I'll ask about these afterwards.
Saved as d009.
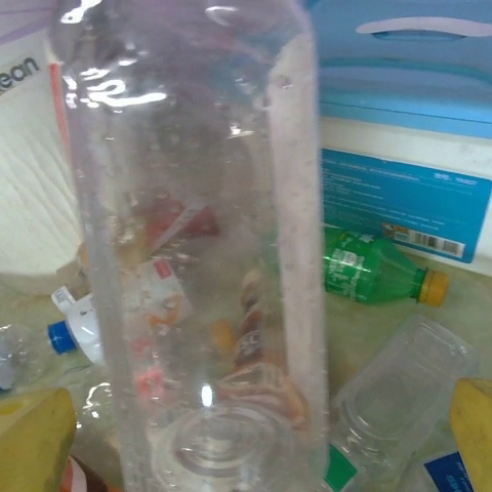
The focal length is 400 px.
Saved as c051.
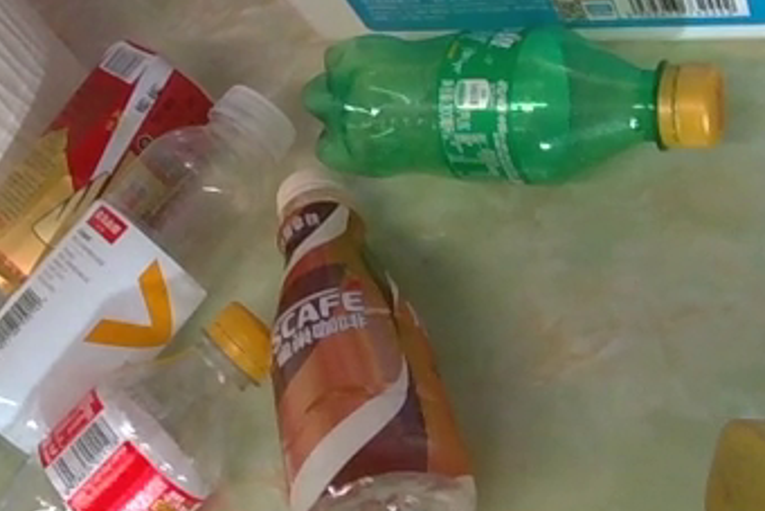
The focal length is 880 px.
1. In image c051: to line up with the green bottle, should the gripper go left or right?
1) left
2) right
2)
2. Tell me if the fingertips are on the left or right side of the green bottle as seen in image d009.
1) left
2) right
1)
